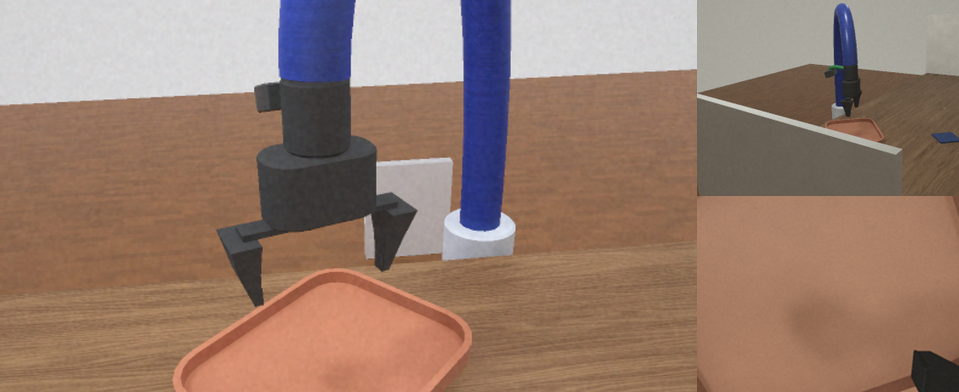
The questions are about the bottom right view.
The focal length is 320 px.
The spot at x=947, y=238 is how far from the camera?
21.8 cm.

How far does the camera sit from the tray at x=815, y=274?
22.5 cm.

How far are the spot at x=826, y=286 and the tray at x=815, y=274 from each other?
1.2 cm.

How far do you reckon the spot at x=947, y=238 is from the spot at x=824, y=257?
8.4 cm.

How far from the spot at x=868, y=290 is the spot at x=941, y=338?
6.7 cm.

From this vantage point, how far off is the spot at x=824, y=257?
22.1 cm.

What distance separates the spot at x=849, y=315 from the spot at x=937, y=295?
6.4 cm.

camera to the spot at x=868, y=290 distance pls
22.9 cm.

